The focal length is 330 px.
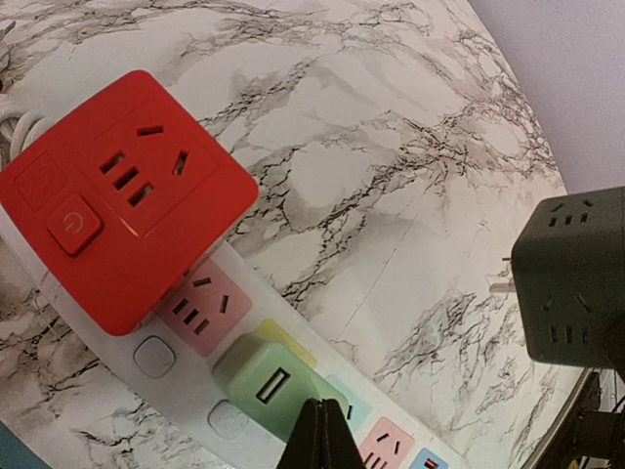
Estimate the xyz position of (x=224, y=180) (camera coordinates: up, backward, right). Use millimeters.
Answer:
(17, -88, -26)

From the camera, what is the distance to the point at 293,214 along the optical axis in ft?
0.637

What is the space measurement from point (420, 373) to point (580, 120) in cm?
43.6

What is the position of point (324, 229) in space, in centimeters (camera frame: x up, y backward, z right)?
(0.7, -20.1, 0.4)

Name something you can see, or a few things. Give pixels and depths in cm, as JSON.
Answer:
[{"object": "white strip", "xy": [186, 401], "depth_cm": 12.1}]

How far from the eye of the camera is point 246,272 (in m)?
0.145

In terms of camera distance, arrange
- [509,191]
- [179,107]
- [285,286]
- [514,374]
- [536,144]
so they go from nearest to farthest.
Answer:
[179,107] < [285,286] < [514,374] < [509,191] < [536,144]

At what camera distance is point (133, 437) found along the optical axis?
13.0cm

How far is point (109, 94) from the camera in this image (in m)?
0.077

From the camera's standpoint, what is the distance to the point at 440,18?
0.337m

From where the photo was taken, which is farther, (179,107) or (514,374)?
(514,374)

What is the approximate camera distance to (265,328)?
14.3cm

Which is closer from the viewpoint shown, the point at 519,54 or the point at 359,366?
the point at 359,366

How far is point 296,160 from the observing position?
20.2 centimetres

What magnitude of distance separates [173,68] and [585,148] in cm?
52.0

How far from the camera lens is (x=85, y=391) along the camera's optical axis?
125 mm

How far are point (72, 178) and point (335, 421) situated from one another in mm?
94

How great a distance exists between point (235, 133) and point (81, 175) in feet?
0.421
